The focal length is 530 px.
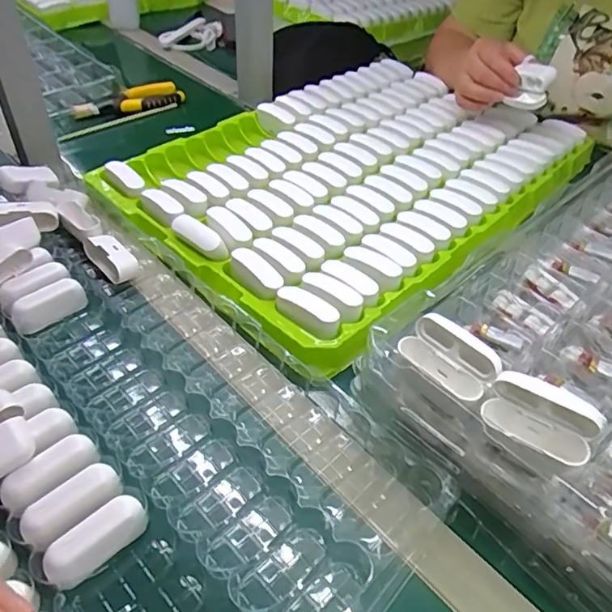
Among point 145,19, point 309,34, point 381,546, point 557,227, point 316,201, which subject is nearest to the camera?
point 381,546

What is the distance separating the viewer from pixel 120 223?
22.34 inches

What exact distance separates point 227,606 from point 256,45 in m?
0.672

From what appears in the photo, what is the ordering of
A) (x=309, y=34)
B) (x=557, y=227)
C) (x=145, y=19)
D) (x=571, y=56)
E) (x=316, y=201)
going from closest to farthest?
(x=557, y=227)
(x=316, y=201)
(x=571, y=56)
(x=309, y=34)
(x=145, y=19)

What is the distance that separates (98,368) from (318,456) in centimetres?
20.0

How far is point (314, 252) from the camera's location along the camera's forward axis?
52.9 centimetres

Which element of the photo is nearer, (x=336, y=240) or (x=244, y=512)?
(x=244, y=512)

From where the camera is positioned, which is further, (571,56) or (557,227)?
(571,56)

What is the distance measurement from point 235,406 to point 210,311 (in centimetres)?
10.8

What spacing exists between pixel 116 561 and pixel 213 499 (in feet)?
0.231

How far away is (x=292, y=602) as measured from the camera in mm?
324

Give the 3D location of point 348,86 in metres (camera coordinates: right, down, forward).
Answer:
(0.067, -0.345, 0.827)

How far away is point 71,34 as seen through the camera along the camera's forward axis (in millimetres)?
1090

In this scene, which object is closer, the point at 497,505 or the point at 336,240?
the point at 497,505

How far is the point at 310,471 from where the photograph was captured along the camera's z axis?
39.0cm

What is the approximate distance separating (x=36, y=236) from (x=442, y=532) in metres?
0.447

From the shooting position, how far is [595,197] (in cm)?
56.7

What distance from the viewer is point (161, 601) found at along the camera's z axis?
32.3 cm

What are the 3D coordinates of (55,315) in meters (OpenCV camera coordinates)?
(-0.225, 0.008, 0.473)

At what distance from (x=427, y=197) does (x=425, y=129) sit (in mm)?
167

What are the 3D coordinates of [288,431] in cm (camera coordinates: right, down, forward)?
(-1.4, 9.8, 41.3)

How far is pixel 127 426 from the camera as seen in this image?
410 mm

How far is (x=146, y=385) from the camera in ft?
1.431
